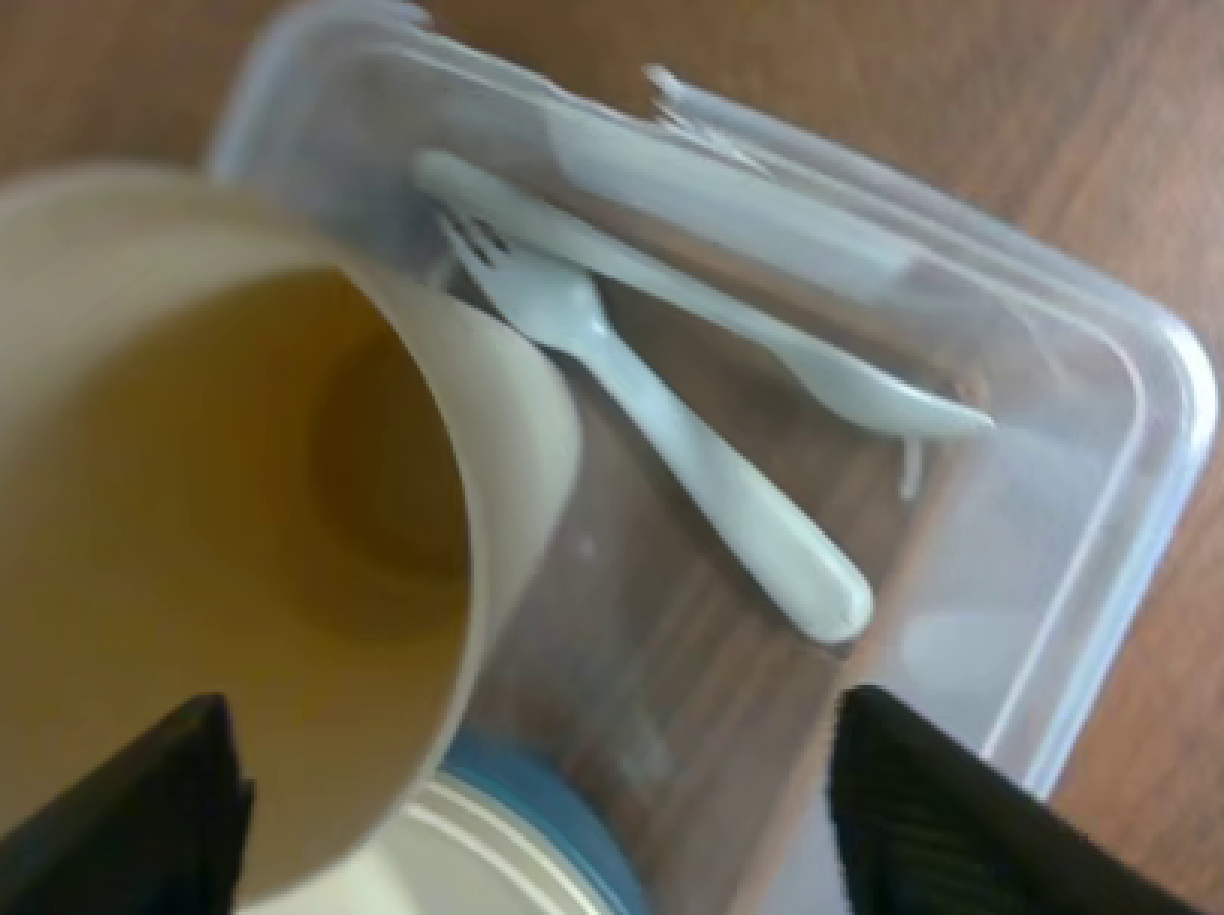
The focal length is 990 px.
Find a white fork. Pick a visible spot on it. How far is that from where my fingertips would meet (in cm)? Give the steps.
Where the fingertips would meet: at (535, 741), depth ≈ 9.5 cm
White fork: at (539, 288), depth ≈ 26.8 cm
Ahead = object depth - fingertip depth = 26.8 - 9.5 = 17.3 cm
Right of the fingertips ≈ -0.1 cm
Down from the fingertips ≈ -6.3 cm
Distance = √(ahead² + right² + down²) = √(17.3² + (-0.1)² + (-6.3)²) = 18.4 cm
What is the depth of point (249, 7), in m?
0.30
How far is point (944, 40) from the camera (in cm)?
26.1
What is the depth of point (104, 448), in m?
0.16
